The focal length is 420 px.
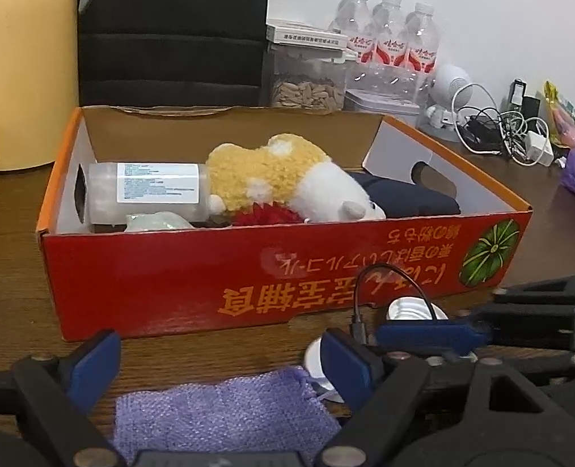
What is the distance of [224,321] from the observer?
227 millimetres

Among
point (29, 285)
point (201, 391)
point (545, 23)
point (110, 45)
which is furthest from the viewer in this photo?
point (545, 23)

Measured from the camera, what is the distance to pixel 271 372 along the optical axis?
8.39 inches

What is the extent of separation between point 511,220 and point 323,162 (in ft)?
0.48

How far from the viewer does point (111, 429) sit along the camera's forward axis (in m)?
0.16

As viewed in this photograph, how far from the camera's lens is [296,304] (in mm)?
239

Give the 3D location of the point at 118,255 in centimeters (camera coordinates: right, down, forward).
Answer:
(-7.6, 1.0, 17.9)

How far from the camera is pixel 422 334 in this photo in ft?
0.64

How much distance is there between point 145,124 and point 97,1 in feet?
0.73

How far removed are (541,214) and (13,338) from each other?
571 millimetres

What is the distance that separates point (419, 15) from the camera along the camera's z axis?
622mm

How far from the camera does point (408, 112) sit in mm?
591

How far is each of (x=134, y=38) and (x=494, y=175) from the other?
0.54 metres

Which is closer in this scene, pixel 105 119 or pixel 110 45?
pixel 105 119

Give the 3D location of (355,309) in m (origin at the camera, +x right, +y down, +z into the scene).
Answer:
(0.040, 0.044, 0.244)

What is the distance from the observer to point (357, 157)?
1.555 ft

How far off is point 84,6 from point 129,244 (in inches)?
12.45

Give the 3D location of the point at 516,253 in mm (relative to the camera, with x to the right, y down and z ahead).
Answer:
(230, 19, 377)

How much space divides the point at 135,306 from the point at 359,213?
0.15m

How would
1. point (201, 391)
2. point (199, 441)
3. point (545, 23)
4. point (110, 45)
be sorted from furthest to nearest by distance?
point (545, 23)
point (110, 45)
point (201, 391)
point (199, 441)

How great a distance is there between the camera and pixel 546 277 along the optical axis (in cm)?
34.6

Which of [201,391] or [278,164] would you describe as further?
[278,164]

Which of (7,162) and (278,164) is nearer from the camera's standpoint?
(278,164)
